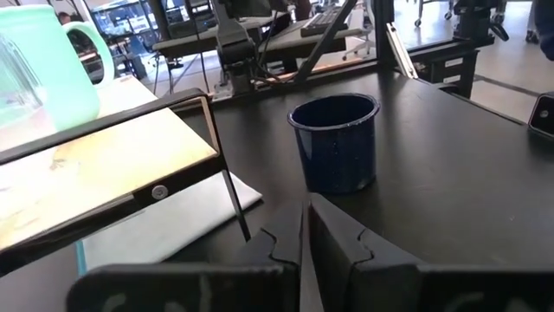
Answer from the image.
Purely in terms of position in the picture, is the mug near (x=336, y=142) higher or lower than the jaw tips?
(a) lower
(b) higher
(b)
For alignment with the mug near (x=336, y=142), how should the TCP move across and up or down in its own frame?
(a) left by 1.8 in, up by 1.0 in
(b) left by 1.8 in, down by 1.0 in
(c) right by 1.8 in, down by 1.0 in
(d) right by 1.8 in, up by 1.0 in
(c)
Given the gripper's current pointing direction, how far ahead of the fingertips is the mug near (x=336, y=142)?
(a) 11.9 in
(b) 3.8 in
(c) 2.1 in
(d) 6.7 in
(d)
